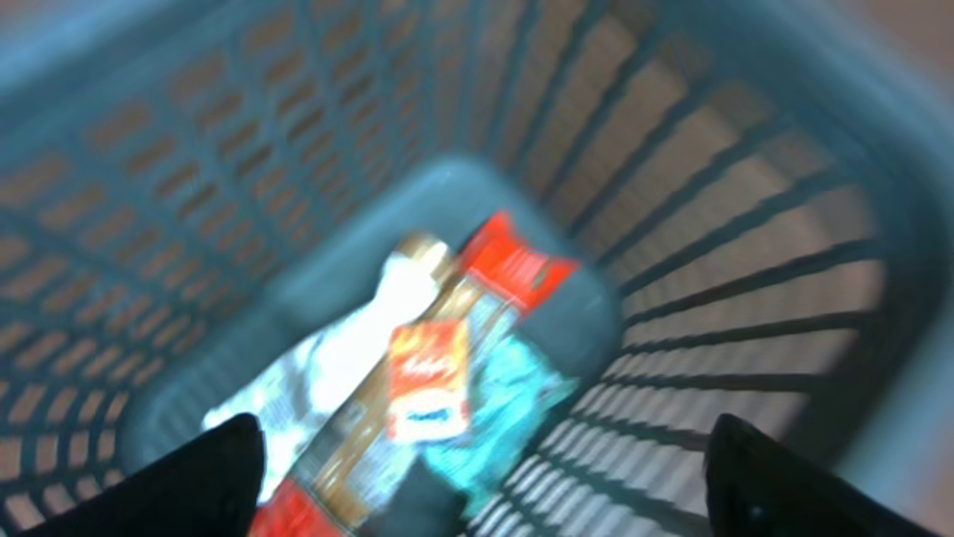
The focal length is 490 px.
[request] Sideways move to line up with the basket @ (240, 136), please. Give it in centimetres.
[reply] About 11.9 cm to the left, I think.
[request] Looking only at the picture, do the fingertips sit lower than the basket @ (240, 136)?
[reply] Yes.
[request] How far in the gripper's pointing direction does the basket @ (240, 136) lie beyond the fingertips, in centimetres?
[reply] 17.3 cm more.
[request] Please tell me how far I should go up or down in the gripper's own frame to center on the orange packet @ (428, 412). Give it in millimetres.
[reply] You'd move 158 mm down.
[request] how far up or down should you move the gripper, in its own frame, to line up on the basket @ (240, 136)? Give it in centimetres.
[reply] Go 2.7 cm up.
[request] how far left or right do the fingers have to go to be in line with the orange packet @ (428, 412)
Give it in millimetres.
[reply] About 35 mm to the left, I think.
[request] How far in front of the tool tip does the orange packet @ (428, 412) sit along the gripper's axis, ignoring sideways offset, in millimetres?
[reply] Approximately 181 mm.
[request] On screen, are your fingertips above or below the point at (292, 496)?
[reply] In the image, the fingertips are above the point at (292, 496).
